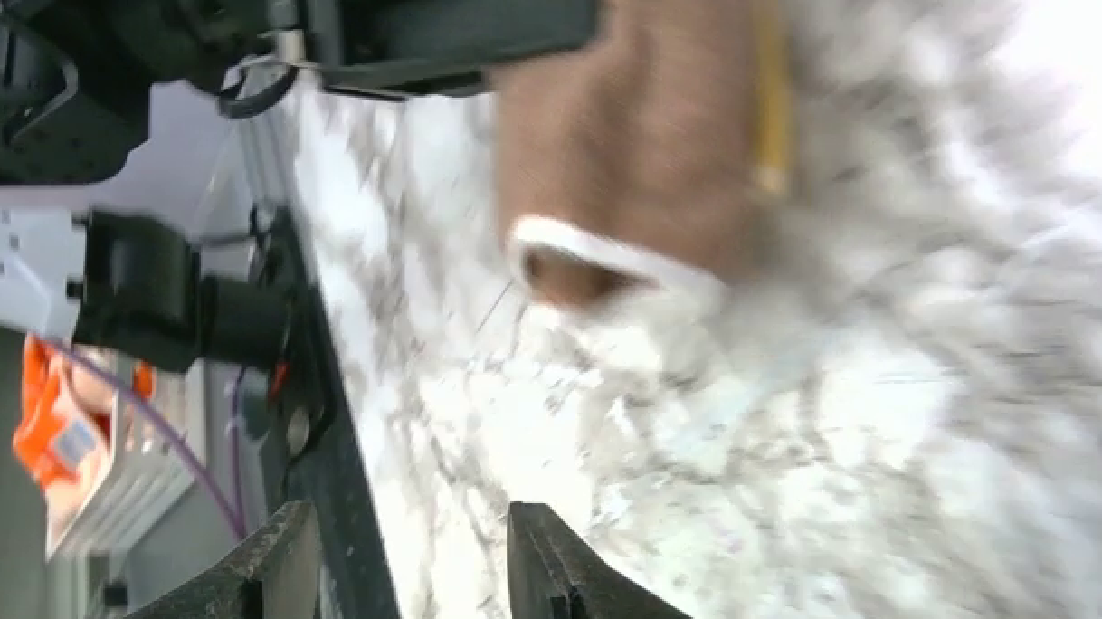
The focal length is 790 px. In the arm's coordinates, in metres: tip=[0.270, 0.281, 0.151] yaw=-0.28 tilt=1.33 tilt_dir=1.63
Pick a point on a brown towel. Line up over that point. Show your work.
Brown towel: pixel (628, 114)
Where the gripper would land: (811, 554)
Offset right in the image ~ 0.010 m (as if seen from straight overhead; perspective puts the point's pixel left of the landing spot)
Offset up in the image ~ 0.110 m
Image right, in the arm's axes = (cos(yaw), sin(yaw)) = (cos(-0.28), sin(-0.28)) = (0.961, -0.276)
Image up, in the arm's axes = (-sin(yaw), cos(yaw)) = (0.276, 0.961)
Move = offset right * image right + offset up * image up = 0.010 * (0.961, -0.276) + 0.110 * (0.276, 0.961) = (0.040, 0.103) m
New position = tip + move = (0.270, 0.281) + (0.040, 0.103) = (0.310, 0.384) m
Length of the move = sqrt(0.040**2 + 0.103**2) = 0.110 m
Lined up to begin with (within 0.02 m)? 0.110 >= 0.02, so no
